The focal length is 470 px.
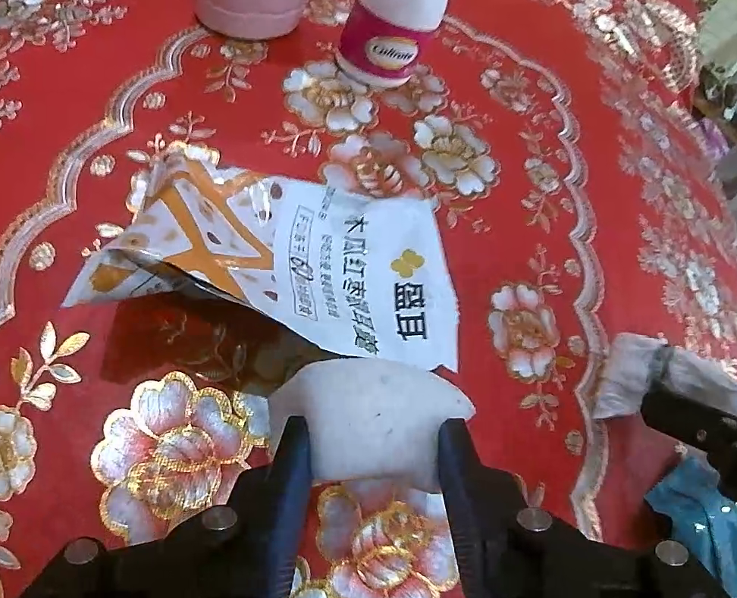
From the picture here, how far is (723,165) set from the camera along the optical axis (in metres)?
0.813

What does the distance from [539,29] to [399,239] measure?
0.394 metres

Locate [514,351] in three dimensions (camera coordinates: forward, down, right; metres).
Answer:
(0.200, 0.023, 0.065)

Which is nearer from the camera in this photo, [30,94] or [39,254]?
[39,254]

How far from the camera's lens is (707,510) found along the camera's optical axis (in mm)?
169

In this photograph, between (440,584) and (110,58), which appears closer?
(440,584)

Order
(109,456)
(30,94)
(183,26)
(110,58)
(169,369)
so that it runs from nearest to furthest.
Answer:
(109,456)
(169,369)
(30,94)
(110,58)
(183,26)

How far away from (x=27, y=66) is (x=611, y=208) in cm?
37.5

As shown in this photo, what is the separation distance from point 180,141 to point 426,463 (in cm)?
16.8

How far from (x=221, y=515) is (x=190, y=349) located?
0.282 ft

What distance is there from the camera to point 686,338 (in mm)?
260

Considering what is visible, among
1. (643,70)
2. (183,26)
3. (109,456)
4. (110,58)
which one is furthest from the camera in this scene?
(643,70)

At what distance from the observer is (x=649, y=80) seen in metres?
0.489

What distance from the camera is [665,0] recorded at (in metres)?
0.508

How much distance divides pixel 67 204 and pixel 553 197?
258 millimetres

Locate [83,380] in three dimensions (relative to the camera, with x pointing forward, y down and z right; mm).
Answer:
(134, 26, -95)

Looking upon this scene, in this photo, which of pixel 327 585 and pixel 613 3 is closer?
pixel 327 585

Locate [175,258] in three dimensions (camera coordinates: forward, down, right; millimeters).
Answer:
(116, -11, -51)

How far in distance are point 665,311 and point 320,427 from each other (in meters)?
0.258

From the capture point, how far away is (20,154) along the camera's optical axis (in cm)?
15.9

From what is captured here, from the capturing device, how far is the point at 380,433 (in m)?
0.113

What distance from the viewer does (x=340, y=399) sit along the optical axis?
0.366 ft

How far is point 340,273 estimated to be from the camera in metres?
0.167
